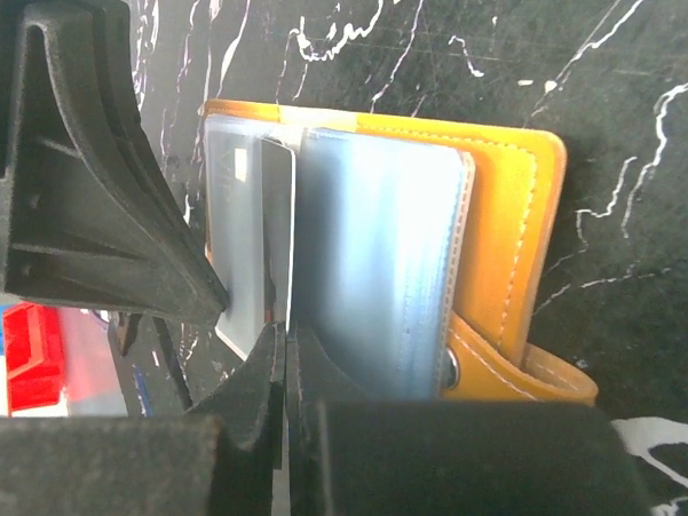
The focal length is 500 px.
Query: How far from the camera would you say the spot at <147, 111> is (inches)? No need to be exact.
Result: 12 inches
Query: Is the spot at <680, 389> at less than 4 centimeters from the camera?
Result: no
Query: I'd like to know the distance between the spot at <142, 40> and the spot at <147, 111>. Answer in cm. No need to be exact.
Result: 4 centimeters
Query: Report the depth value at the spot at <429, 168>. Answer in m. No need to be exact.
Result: 0.11 meters
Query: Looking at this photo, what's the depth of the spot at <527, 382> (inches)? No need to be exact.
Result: 4 inches
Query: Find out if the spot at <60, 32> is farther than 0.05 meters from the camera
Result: yes
